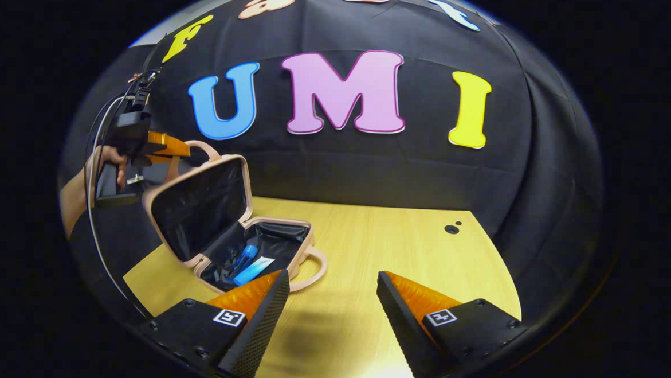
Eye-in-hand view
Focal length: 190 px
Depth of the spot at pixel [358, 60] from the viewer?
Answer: 39.8 cm
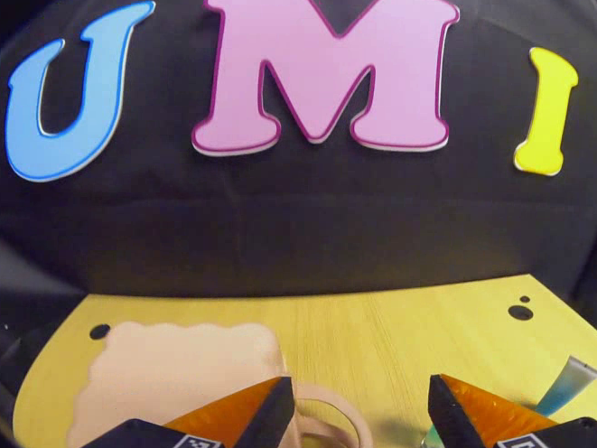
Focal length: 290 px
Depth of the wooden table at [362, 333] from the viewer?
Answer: 44.8 cm
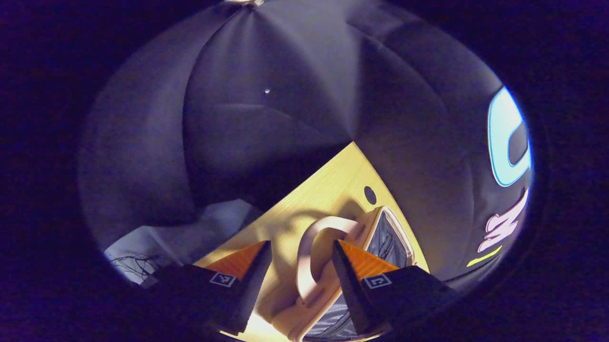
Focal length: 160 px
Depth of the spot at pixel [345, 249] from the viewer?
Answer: 11.8 cm
